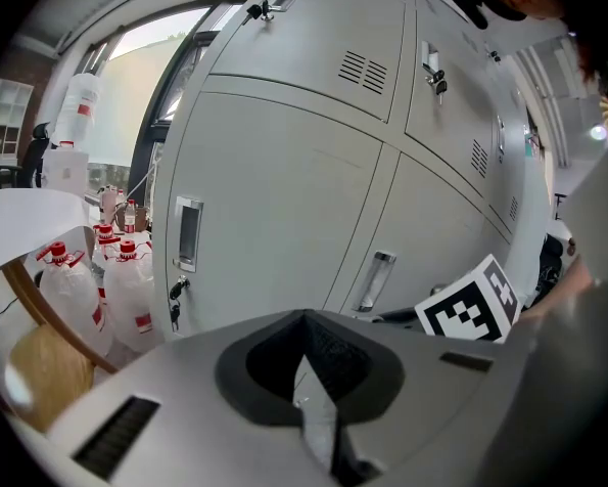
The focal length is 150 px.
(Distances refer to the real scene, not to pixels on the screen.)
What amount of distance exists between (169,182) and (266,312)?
0.761ft

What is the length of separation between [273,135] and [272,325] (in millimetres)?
191

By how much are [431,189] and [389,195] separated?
3.30 inches

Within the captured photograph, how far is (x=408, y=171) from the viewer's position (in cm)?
18.2

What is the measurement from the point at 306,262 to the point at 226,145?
0.590 ft

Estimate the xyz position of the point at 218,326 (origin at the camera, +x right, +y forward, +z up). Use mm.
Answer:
(-145, 226, -143)

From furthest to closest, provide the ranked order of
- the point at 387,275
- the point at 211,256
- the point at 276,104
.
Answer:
1. the point at 387,275
2. the point at 211,256
3. the point at 276,104

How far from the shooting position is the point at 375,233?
20.3cm

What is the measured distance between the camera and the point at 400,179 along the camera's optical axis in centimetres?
18.4

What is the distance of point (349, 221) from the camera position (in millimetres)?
195

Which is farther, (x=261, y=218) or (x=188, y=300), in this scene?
(x=188, y=300)

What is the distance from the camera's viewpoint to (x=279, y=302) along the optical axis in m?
0.22

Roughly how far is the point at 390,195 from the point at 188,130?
284 mm

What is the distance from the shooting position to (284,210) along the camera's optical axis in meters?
0.18

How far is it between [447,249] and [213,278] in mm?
398

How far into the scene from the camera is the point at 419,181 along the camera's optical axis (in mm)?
187

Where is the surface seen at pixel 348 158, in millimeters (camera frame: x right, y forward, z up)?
(56, 172, 106)

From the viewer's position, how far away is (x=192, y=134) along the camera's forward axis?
0.14 metres

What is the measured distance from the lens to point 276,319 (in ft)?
0.30

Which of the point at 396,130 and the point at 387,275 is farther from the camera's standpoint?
the point at 387,275

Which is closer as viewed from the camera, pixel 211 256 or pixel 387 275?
pixel 211 256

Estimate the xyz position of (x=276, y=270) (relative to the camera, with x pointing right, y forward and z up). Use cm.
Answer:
(-3.7, 20.5, -3.7)

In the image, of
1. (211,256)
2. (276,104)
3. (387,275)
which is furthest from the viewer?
(387,275)
